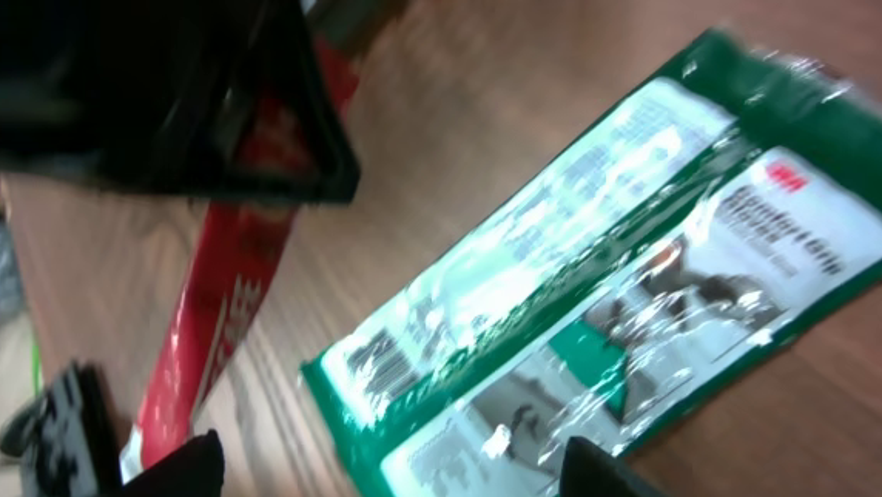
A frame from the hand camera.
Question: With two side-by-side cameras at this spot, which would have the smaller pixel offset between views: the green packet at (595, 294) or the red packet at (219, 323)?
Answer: The green packet

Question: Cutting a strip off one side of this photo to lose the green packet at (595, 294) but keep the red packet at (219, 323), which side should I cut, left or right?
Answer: Right

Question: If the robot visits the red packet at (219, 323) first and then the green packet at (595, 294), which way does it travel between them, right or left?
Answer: Right

